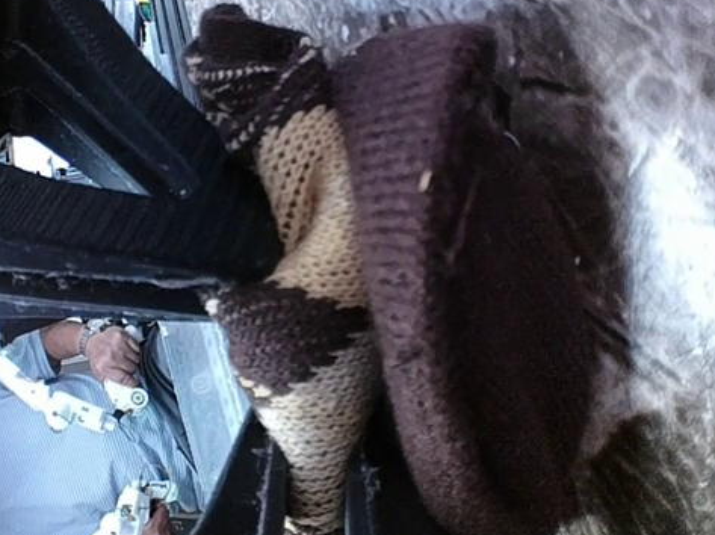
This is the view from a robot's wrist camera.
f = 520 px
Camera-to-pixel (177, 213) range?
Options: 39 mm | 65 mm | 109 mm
65 mm
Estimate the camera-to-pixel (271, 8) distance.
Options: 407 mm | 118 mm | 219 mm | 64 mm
118 mm
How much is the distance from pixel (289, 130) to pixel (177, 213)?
19 mm
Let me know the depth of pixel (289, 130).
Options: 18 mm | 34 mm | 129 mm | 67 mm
67 mm
